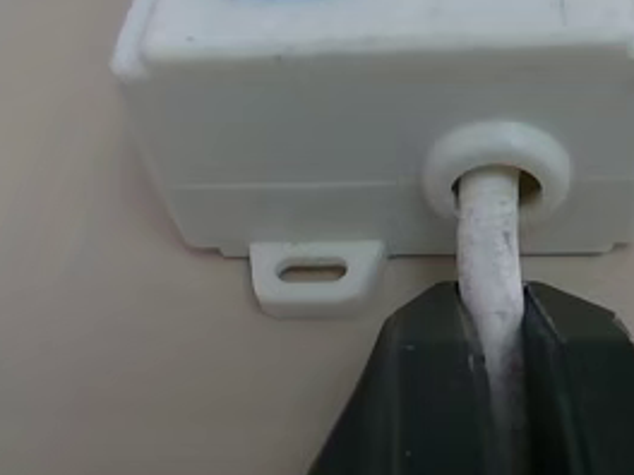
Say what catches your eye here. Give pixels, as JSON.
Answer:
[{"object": "thin white cord", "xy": [488, 238]}]

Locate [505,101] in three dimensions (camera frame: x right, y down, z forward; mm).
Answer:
(19, -14, 95)

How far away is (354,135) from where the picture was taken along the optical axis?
10.2 cm

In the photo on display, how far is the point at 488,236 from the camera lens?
0.10 m

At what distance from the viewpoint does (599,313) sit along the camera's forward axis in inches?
3.44

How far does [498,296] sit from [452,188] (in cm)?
1.7

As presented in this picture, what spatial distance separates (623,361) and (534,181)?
0.109 feet

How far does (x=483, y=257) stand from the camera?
0.09 metres

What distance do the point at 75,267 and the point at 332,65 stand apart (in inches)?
2.01

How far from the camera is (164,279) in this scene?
0.405 ft

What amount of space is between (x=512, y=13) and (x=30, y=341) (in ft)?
0.23

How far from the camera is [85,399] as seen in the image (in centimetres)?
11.4

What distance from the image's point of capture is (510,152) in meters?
0.10

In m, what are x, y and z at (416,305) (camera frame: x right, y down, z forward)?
(0.010, 0.007, 0.090)

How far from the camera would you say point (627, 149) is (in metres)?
0.10
